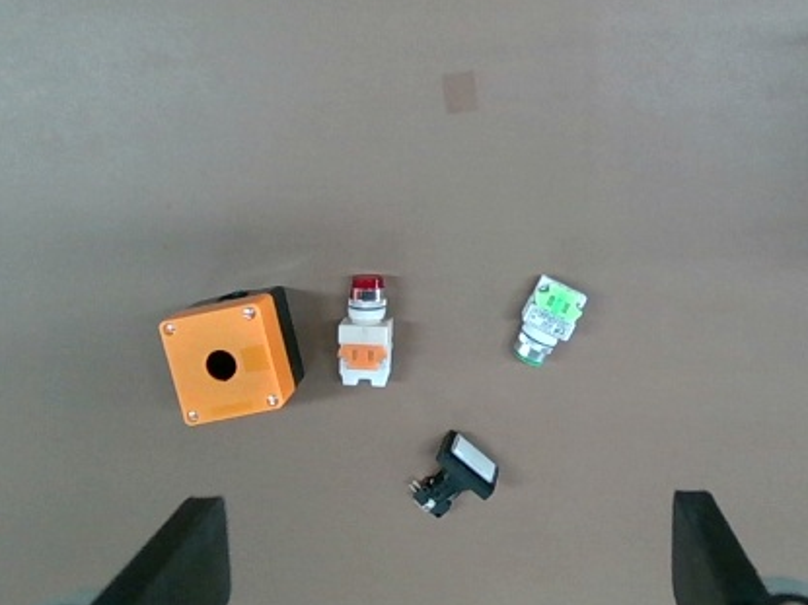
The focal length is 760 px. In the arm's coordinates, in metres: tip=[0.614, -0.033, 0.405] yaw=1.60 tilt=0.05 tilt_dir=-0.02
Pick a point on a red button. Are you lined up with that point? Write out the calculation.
Red button: at (363, 331)
Spot straight below the gripper: (490, 233)
Gap right in the picture ≈ -0.095 m
Gap up in the picture ≈ -0.067 m
Picture right, in the arm's axes = (cos(yaw), sin(yaw)) = (cos(1.60), sin(1.60)) = (-0.029, 1.000)
Picture up, in the arm's axes = (-sin(yaw), cos(yaw)) = (-1.000, -0.029)
Move = gap right · picture right + gap up · picture up = -0.095 · (-0.029, 1.000) + (-0.067) · (-1.000, -0.029) = (0.070, -0.093) m
Goal = tip + move = (0.614, -0.033) + (0.070, -0.093) = (0.684, -0.126) m
Length of the move = √(0.070² + (-0.093)²) = 0.116 m
Lined up (within 0.02 m)? 0.116 ≥ 0.02, so no
